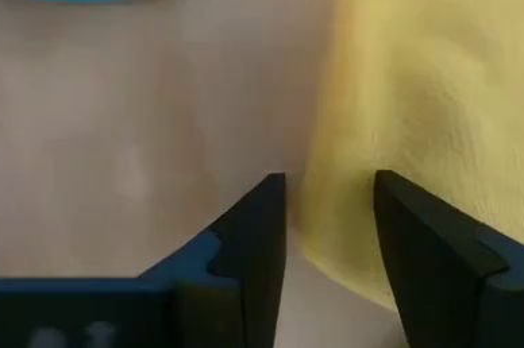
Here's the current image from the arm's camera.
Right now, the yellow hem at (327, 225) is 9 millimetres from the gripper tips.
